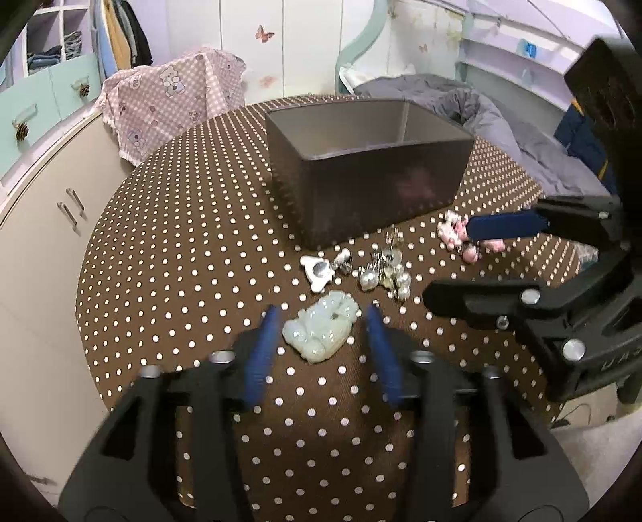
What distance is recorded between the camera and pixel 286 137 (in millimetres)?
129

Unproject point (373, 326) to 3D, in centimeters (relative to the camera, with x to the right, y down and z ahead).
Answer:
(2.2, 3.3, 10.3)

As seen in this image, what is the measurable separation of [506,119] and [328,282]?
145.8 centimetres

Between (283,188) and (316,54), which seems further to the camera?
(316,54)

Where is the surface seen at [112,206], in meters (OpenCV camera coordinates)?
(-0.234, -0.047, 0.199)

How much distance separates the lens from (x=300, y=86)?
141.9 cm

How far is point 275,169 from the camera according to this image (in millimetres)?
183

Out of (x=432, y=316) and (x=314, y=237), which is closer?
(x=432, y=316)

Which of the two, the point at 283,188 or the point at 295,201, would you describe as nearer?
the point at 295,201

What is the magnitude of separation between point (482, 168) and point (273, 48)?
5.139ft

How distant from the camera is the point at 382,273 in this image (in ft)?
0.477

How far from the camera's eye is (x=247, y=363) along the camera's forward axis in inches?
2.97

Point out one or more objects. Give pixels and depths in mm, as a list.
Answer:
- jade charm (320,329): 119 mm
- bed (462,100): 869 mm
- tin (361,189): 138 mm

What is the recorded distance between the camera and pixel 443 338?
0.120 meters

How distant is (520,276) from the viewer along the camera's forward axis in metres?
0.144

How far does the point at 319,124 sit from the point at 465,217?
14.7cm

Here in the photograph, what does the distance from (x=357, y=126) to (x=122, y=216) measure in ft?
0.811

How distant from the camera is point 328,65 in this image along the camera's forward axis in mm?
1353
